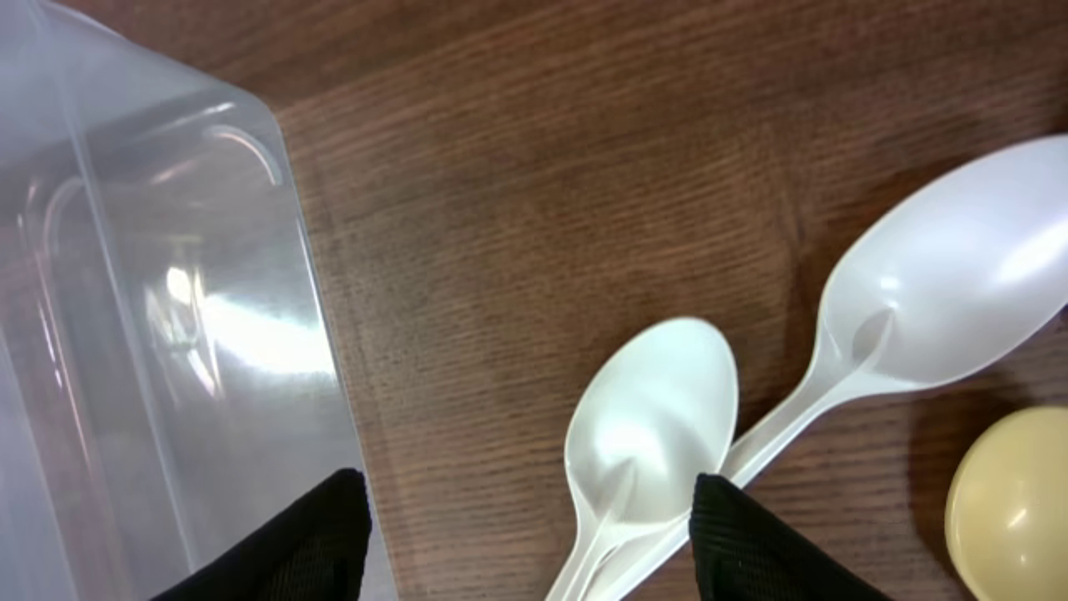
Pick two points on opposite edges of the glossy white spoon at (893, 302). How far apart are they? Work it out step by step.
Real size ≈ 3.7 cm
Endpoints: (861, 237), (935, 387)
Size in the image = √((935 − 861)² + (387 − 237)²) = 167 px
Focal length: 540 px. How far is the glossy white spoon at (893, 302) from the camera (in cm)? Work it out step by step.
Distance from the camera = focal length × real size ÷ size in the image = 540 × 3.7 ÷ 167 = 12.0 cm
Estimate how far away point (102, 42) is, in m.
0.17
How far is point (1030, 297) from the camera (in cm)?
11.1
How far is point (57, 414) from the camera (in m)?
0.19
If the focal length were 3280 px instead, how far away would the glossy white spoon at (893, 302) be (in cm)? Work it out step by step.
Distance from the camera = focal length × real size ÷ size in the image = 3280 × 3.7 ÷ 167 = 72.7 cm
